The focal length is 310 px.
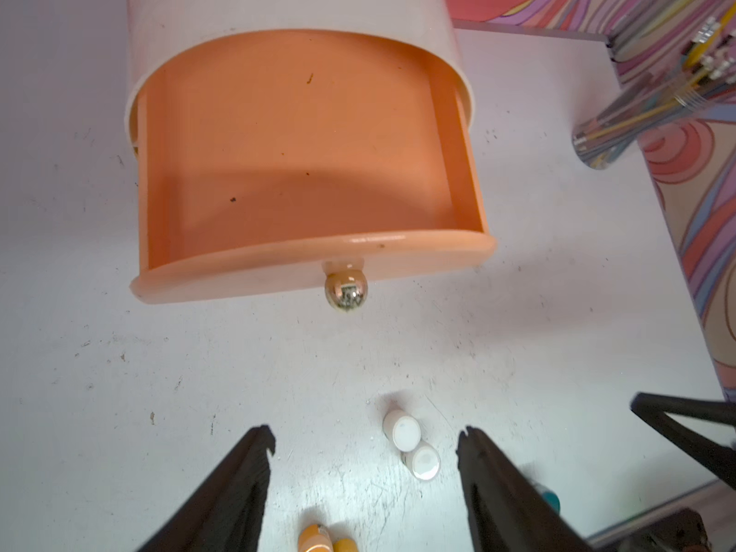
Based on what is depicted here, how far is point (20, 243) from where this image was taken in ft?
0.98

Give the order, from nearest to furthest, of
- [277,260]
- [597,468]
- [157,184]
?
[277,260] → [157,184] → [597,468]

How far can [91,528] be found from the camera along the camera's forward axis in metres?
0.28

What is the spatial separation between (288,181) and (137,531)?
1.106 ft

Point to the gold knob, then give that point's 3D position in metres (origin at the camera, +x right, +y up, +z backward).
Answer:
(345, 291), at (-0.010, -0.007, -0.144)

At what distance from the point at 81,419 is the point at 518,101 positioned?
0.68 metres

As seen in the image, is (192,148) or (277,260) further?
(192,148)

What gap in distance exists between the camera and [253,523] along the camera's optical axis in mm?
87

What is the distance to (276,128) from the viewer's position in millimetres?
160

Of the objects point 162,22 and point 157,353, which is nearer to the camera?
point 162,22

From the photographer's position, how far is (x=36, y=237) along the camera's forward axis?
0.30 meters

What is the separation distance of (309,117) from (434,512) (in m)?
0.39

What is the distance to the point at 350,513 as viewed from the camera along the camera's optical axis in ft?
1.08

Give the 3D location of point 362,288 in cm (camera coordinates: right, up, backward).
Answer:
(-0.3, -0.5, -14.7)

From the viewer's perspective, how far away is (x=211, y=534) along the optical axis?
63 mm

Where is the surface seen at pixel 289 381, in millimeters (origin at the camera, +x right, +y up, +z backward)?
(-86, -107, -338)

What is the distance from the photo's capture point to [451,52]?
0.514 ft

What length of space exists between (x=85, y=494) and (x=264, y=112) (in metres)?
0.35
